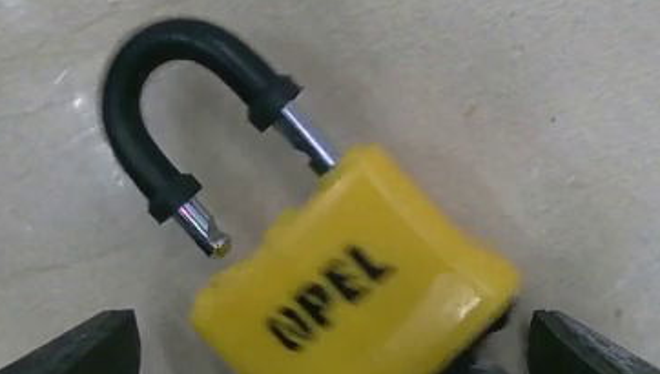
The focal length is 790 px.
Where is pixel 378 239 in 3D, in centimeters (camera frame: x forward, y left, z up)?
(12.8, -0.8, -0.9)

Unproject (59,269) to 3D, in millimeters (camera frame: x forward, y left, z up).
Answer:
(165, 56, -17)

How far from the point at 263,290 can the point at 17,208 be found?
0.066 meters

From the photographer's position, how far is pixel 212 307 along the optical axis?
0.135 metres

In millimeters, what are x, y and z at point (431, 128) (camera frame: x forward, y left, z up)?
(153, -20, 11)

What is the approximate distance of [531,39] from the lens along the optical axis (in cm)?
14.9

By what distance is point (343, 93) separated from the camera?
0.508 ft

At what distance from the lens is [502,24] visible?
150 millimetres

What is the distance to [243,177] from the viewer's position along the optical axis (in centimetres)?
15.9

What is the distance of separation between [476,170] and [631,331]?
0.043 m

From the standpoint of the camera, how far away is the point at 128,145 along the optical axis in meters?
0.139

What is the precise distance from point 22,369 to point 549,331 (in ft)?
0.275

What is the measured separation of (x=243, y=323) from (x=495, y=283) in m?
0.042

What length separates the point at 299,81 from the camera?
15.6 centimetres

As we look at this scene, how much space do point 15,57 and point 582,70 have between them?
0.113 m

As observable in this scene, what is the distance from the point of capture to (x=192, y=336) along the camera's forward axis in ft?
0.533

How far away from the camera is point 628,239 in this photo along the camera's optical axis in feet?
0.489

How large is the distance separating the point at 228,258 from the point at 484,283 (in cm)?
5.6

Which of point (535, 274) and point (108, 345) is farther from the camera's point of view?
point (535, 274)
